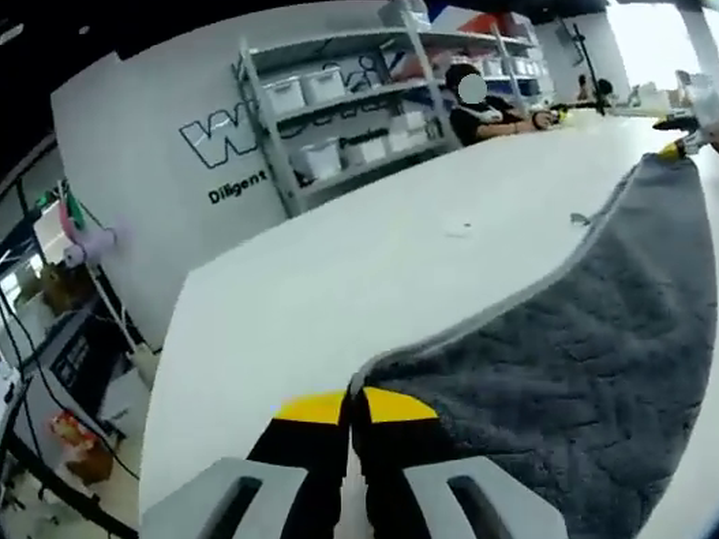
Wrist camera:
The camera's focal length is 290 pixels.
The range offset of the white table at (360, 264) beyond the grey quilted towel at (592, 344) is 258 mm.
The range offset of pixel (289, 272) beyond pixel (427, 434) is 390 mm.
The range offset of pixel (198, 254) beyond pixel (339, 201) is 1329 mm.
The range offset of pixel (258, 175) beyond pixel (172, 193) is 333 mm.
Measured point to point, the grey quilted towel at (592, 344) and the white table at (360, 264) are 309 mm apart.
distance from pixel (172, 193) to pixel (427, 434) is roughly 2547 mm
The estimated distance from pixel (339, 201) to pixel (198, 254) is 1867 mm.
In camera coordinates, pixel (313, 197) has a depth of 2499 mm.
